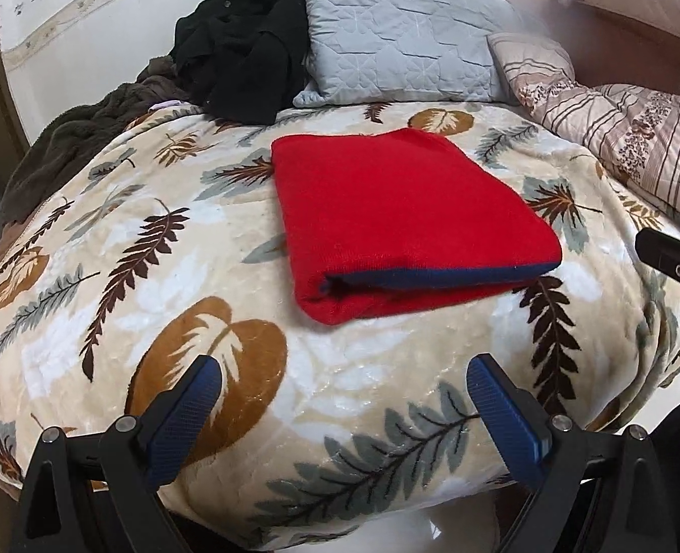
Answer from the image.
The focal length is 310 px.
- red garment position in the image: [399, 211]
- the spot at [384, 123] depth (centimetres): 47.9
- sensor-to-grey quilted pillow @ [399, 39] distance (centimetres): 49.4
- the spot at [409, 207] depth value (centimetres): 20.8
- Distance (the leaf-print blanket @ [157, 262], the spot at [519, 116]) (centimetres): 69.4
